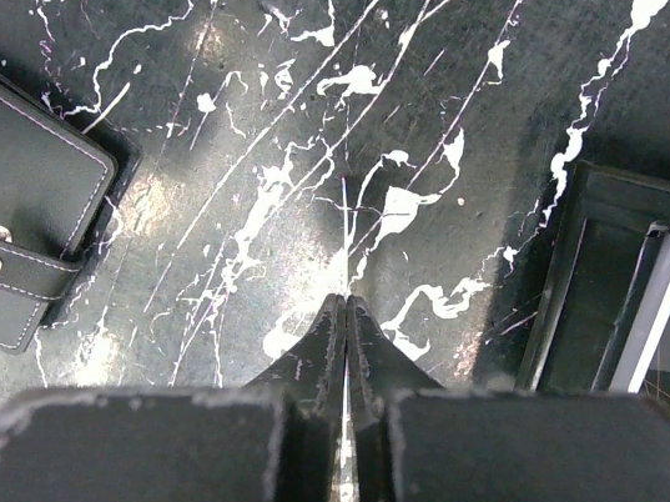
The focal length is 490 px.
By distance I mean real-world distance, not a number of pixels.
The straight-line distance between the point at x=432, y=261 and the point at x=398, y=447 is 6.2 inches.
The camera's distance to the point at x=318, y=366 comes out to 3.6 inches.
A string stretched from the point at x=167, y=56 to the point at x=106, y=81 would measure 1.0 inches.
How much farther the point at x=645, y=81 is than the point at x=398, y=447 from the camera: 4.9 inches.
The point at x=110, y=483 and the point at x=318, y=366 sit about 2.4 inches from each other.
